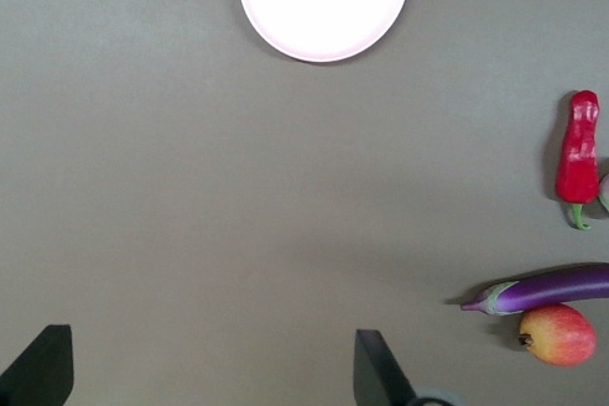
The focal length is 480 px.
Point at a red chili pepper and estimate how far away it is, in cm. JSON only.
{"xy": [577, 180], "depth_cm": 57.3}
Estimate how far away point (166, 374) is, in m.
0.682
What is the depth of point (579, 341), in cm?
56.7
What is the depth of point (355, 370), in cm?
14.7
